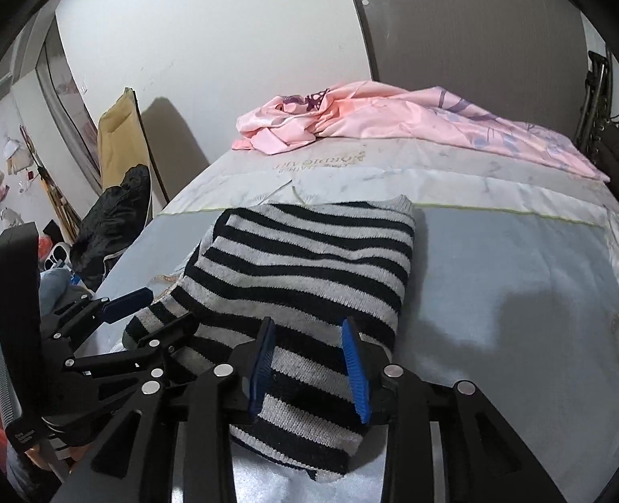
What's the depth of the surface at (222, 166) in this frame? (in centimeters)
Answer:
about 59.4 cm
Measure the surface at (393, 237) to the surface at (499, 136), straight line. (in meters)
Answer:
about 0.394 m
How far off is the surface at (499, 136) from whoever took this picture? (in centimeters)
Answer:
about 34.0 cm
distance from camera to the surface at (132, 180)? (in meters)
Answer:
about 0.758 m
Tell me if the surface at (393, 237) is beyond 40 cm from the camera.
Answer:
no
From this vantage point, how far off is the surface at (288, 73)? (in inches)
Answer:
about 25.6 in
